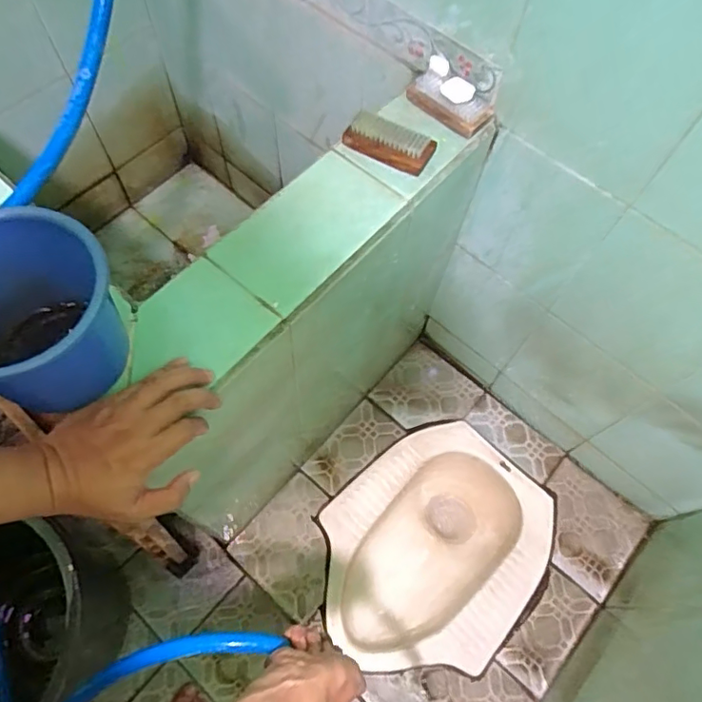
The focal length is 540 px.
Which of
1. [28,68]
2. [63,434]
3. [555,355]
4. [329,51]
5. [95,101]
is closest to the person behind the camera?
[63,434]

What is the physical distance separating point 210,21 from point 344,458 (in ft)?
2.910

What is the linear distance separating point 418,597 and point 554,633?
0.827 feet

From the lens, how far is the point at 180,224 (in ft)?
4.563

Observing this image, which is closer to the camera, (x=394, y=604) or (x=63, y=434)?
(x=63, y=434)

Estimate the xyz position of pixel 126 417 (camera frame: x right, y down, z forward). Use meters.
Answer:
(-0.187, 0.055, 0.452)

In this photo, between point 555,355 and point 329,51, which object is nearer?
point 329,51

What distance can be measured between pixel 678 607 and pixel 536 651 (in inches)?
11.47

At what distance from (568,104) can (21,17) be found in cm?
104.3

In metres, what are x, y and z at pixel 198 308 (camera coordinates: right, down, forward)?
(-0.155, -0.043, 0.548)

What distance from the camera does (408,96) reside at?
26.78 inches

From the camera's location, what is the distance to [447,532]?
1.214m

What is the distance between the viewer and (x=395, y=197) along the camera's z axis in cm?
60.5

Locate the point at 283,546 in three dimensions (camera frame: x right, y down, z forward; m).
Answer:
(-0.128, 0.373, 1.034)

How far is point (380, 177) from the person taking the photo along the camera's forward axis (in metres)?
0.620

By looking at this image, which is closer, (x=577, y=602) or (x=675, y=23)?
(x=675, y=23)

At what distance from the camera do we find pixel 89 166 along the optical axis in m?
1.193

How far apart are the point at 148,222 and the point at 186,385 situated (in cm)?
105.6

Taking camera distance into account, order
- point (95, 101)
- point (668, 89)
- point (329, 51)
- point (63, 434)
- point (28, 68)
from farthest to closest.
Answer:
point (95, 101) → point (28, 68) → point (329, 51) → point (668, 89) → point (63, 434)

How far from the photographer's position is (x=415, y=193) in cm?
61.4

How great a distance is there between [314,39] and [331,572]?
907mm

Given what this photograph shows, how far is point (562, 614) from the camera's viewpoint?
1006 millimetres

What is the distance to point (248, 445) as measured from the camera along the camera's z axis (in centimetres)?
71.1
